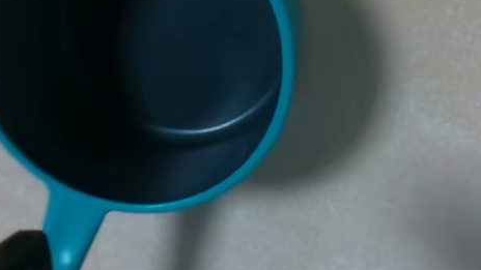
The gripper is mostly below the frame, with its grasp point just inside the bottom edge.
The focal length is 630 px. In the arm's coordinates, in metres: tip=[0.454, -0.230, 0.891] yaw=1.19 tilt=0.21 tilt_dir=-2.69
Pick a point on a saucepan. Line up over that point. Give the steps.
Saucepan: at (118, 36)
Spot straight below the gripper: (326, 91)
Offset right in the image ≈ -0.089 m
Offset up in the image ≈ 0.020 m
Image right, in the arm's axes = (cos(yaw), sin(yaw)) = (cos(1.19), sin(1.19)) = (0.372, 0.928)
Image up, in the arm's axes = (-sin(yaw), cos(yaw)) = (-0.928, 0.372)
Move = offset right × image right + offset up × image up = -0.089 × (0.372, 0.928) + 0.020 × (-0.928, 0.372) = (-0.052, -0.075) m
Goal = tip + move = (0.454, -0.230) + (-0.052, -0.075) = (0.402, -0.305) m
Distance to move = √((-0.052)² + (-0.075)²) = 0.091 m
Lined up before moving (within 0.02 m)? 0.091 ≥ 0.02, so no
